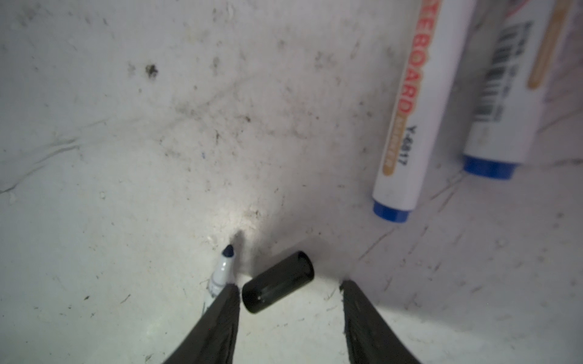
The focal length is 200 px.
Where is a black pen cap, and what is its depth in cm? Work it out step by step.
Location: (290, 274)
Edges: (244, 303), (311, 262)
Span in the image = √((311 − 244)² + (303 − 262)²) = 79 px
Real span ≈ 3.5 cm
Distance = focal length × real span / span in the image = 200 × 3.5 / 79 = 8.9 cm
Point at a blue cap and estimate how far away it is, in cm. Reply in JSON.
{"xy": [495, 170], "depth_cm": 6.1}
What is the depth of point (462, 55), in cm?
6.5
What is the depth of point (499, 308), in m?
0.083
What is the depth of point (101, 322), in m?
0.143
